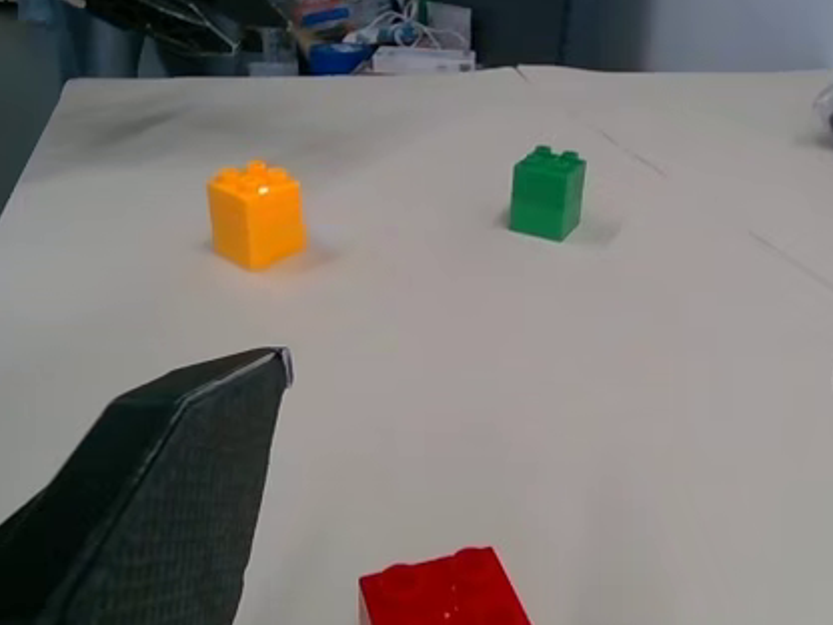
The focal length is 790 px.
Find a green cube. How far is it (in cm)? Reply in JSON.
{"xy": [547, 205], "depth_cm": 41.6}
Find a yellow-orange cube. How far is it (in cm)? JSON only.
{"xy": [257, 221], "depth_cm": 34.9}
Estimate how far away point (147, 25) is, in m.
0.437
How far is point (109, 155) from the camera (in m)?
0.475
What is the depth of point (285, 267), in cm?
37.4
